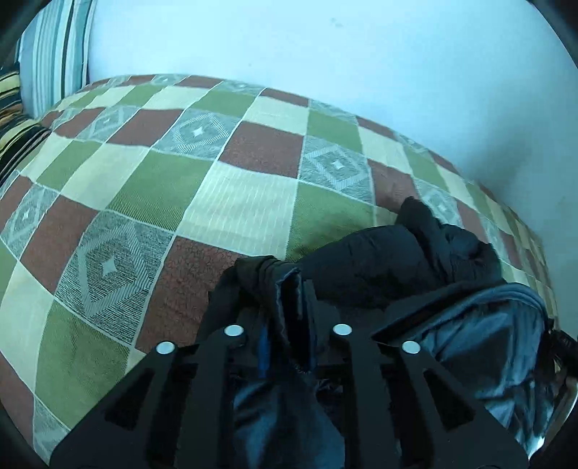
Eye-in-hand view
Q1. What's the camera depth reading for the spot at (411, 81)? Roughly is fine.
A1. approximately 14 inches

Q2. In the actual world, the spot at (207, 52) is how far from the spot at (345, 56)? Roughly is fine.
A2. approximately 12 inches

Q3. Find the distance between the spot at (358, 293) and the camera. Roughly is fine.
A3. approximately 6 inches

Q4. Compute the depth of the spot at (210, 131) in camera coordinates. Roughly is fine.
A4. approximately 11 inches

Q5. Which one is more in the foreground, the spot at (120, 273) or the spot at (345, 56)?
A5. the spot at (120, 273)

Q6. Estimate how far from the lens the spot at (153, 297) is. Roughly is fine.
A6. approximately 6 inches

